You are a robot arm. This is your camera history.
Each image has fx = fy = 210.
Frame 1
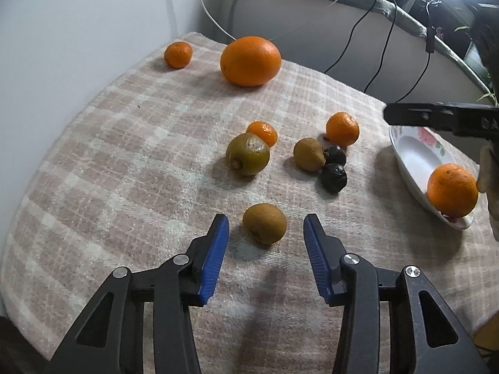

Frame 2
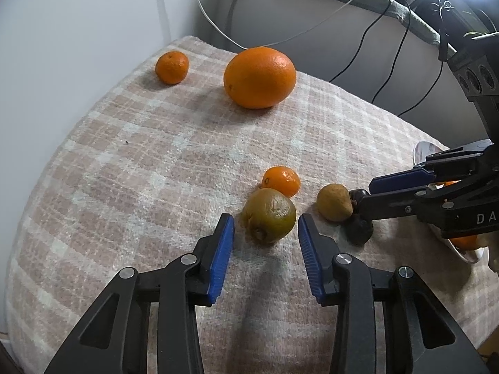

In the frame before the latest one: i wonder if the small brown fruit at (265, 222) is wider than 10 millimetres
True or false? True
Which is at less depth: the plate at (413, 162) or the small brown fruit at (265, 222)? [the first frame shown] The small brown fruit
